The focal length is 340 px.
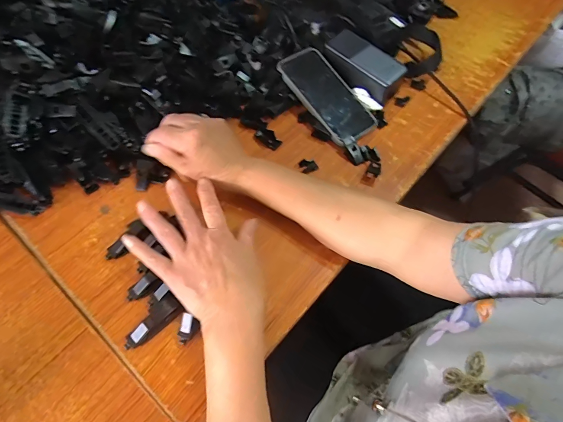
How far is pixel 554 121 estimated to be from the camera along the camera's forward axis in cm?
75.5

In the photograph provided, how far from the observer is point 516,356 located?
0.215 meters

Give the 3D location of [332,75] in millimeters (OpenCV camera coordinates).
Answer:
(80, -214, 533)

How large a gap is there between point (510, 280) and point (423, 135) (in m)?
0.317

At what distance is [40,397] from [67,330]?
0.202 ft

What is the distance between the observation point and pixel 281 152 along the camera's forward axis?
19.19 inches

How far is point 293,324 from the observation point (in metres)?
0.367

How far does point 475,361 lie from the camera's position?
0.239 metres

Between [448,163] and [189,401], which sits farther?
[448,163]

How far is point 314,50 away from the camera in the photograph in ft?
1.773

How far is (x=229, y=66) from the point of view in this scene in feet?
1.630

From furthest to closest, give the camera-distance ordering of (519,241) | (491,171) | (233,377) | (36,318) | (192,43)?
(491,171) > (192,43) > (36,318) > (233,377) > (519,241)

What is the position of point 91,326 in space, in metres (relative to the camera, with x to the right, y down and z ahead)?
(-0.201, 0.122, 0.355)

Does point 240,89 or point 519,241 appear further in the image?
point 240,89

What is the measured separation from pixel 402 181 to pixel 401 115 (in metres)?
0.136

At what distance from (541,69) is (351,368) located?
0.852 metres

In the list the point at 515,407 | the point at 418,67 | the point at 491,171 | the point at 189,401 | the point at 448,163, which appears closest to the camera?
the point at 515,407

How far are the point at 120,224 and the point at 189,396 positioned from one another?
0.707 ft

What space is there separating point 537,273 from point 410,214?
5.47 inches

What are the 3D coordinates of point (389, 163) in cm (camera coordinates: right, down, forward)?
(15.5, -6.9, 48.6)

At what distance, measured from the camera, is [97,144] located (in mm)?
431

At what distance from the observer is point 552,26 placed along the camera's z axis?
0.800m

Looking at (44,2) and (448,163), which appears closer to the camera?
(44,2)
